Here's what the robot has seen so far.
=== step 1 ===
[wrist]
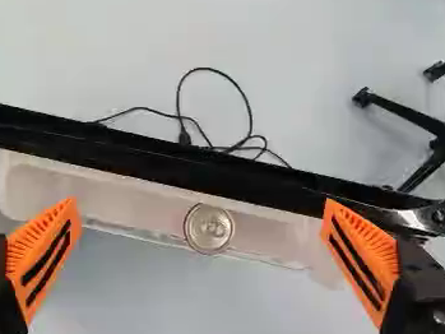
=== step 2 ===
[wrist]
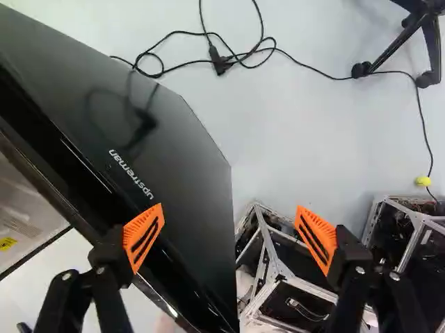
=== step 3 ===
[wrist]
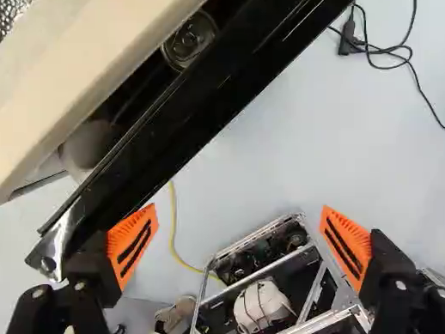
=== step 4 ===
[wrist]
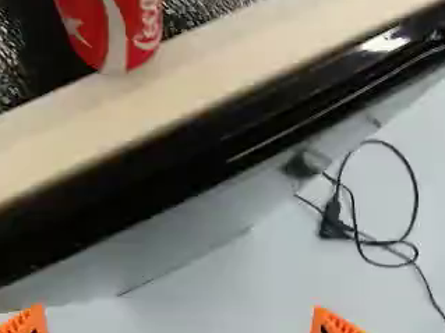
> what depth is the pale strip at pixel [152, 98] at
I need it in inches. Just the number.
8.6
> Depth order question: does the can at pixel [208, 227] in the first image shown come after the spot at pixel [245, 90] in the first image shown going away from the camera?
No
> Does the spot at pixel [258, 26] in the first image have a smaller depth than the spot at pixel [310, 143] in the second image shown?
No
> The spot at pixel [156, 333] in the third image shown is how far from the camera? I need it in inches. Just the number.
44.1
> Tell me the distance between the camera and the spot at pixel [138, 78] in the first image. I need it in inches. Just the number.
43.6
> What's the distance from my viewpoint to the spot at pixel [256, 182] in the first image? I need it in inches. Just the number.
10.6
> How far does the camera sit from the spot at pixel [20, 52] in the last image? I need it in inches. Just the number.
8.6
